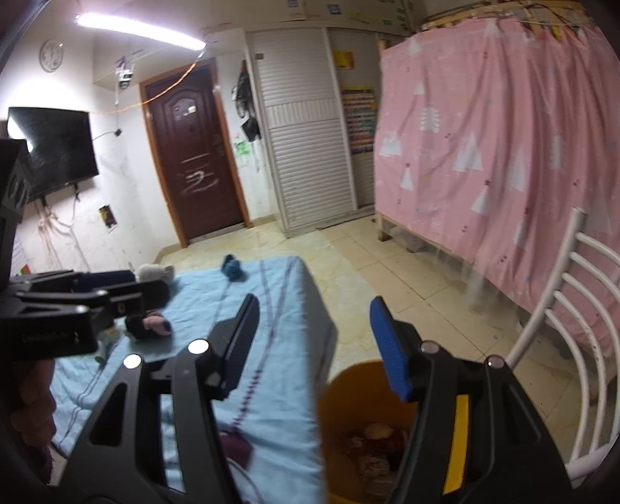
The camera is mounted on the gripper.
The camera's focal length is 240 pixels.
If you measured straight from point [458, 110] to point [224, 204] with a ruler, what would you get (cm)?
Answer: The vector from point [458, 110] to point [224, 204] has a length of 244.3cm.
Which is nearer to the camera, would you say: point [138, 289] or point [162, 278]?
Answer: Of point [138, 289] and point [162, 278], nearest the camera position is point [138, 289].
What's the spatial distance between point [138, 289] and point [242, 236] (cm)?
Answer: The Euclidean distance from point [138, 289] to point [242, 236] measures 247.0cm.
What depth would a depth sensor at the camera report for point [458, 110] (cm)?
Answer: The image puts point [458, 110] at a depth of 94.0cm.
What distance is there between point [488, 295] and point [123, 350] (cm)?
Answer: Taking depth into account, point [488, 295] and point [123, 350] are 134.9cm apart.
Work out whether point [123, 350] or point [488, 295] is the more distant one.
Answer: Given point [123, 350] and point [488, 295], the farther one from the lens is point [488, 295].
